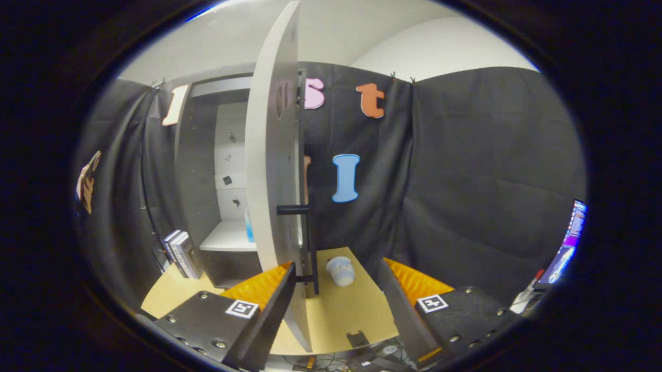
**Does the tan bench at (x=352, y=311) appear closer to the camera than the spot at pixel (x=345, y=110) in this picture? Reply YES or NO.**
YES.

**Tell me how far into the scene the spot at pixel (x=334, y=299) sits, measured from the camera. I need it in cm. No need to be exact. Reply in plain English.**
The distance between the lens and the spot at pixel (x=334, y=299) is 57 cm.

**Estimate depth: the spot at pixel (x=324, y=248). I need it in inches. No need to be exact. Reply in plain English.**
The distance from the camera to the spot at pixel (x=324, y=248) is 46 in.

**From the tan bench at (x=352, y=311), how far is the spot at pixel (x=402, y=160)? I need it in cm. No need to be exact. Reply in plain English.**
The real-world distance between the tan bench at (x=352, y=311) and the spot at pixel (x=402, y=160) is approximately 105 cm.

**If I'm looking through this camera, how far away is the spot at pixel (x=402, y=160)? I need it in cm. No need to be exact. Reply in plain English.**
In this image, the depth of the spot at pixel (x=402, y=160) is roughly 112 cm.

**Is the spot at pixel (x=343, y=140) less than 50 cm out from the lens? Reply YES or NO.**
NO.

